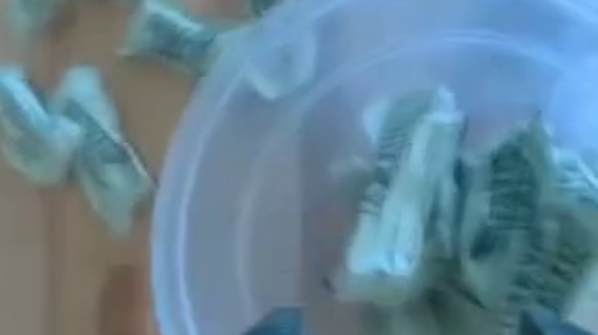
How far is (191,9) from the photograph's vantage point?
25.2 cm

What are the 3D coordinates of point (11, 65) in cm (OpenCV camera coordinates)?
(-11.1, -3.9, 27.4)

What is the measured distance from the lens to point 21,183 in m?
0.260

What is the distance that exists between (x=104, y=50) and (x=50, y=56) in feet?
0.078

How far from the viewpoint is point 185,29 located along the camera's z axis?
0.809 ft

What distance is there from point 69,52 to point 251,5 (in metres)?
0.075

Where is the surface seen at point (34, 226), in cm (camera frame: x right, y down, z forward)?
(-9.7, 2.2, 25.4)

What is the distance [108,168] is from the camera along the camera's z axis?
244mm

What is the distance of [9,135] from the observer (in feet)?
0.872

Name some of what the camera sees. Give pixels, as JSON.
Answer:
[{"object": "cup", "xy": [460, 238]}]

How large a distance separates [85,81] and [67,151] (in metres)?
0.028

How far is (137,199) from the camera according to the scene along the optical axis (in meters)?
0.240

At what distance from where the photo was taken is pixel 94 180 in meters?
0.246

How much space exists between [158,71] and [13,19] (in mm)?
71

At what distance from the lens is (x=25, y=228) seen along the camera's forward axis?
0.255 meters
